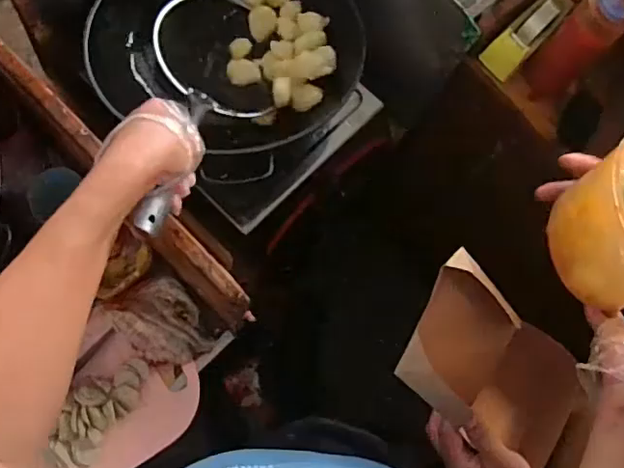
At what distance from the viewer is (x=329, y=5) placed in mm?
750

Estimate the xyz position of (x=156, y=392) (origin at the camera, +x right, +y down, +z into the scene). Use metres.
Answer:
(-0.199, 0.205, 0.733)

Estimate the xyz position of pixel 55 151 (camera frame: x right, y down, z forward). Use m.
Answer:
(-0.328, -0.113, 0.717)

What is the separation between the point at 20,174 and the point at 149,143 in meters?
0.325

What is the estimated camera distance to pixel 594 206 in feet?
1.587

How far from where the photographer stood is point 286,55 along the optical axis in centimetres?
75.8

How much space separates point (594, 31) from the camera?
691mm

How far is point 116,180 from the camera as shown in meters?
0.425

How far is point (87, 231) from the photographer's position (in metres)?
0.407

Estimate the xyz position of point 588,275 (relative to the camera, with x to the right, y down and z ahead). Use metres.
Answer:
(0.258, 0.032, 0.507)

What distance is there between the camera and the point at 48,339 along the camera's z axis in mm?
369

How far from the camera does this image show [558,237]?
1.734 ft

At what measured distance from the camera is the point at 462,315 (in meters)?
0.473
